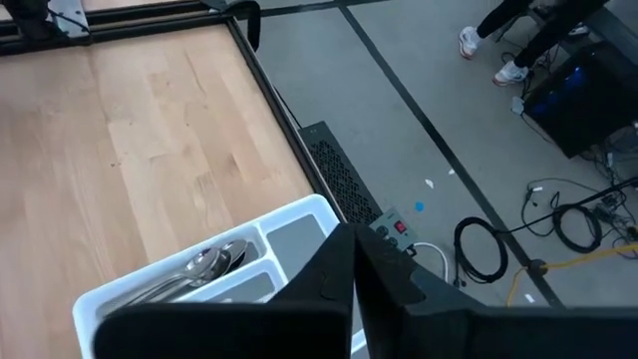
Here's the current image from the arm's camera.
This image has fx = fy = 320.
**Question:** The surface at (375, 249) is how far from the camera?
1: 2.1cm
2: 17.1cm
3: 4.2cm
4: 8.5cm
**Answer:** 4

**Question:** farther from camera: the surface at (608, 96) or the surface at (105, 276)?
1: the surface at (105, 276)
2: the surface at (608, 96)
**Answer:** 2

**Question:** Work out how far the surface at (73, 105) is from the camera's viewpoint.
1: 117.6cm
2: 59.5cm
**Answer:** 2

